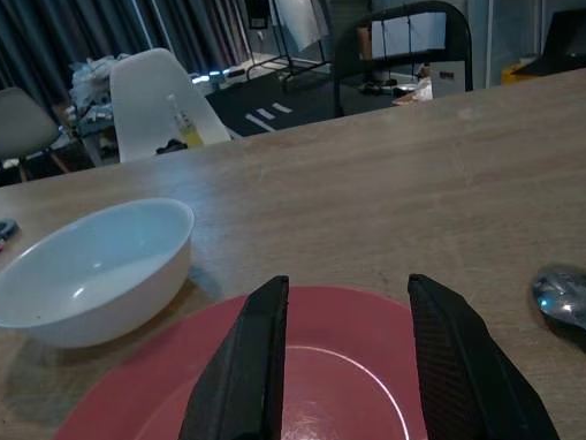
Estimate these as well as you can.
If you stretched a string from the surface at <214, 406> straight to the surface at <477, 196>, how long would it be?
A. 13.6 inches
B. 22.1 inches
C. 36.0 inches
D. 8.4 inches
A
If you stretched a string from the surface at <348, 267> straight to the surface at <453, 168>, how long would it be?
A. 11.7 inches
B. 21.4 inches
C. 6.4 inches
C
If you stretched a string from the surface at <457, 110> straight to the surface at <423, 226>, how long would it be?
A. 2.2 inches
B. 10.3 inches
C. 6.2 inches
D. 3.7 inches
B
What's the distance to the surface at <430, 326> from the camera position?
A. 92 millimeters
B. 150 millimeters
A
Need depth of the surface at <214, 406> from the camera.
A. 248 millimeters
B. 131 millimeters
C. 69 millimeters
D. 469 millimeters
C
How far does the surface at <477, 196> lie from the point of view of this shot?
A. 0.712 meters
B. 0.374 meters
B
